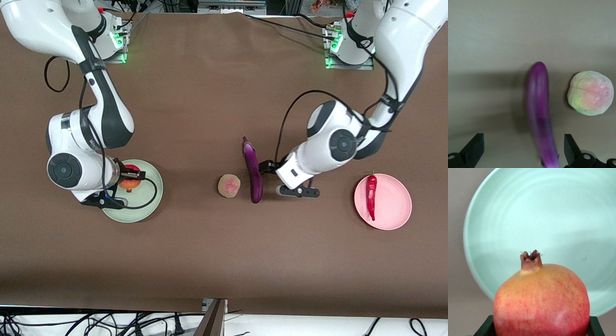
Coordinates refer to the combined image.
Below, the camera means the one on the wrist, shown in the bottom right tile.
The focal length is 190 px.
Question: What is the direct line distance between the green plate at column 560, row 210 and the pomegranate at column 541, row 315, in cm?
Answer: 15.2 cm

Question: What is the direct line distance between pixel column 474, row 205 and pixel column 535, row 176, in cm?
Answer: 7.8 cm

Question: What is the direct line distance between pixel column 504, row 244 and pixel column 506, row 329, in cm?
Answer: 14.6 cm

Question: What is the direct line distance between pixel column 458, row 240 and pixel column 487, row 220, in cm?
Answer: 5.7 cm

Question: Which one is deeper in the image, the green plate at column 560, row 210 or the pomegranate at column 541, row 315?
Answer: The green plate

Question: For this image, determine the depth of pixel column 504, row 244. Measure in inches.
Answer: 10.0 in

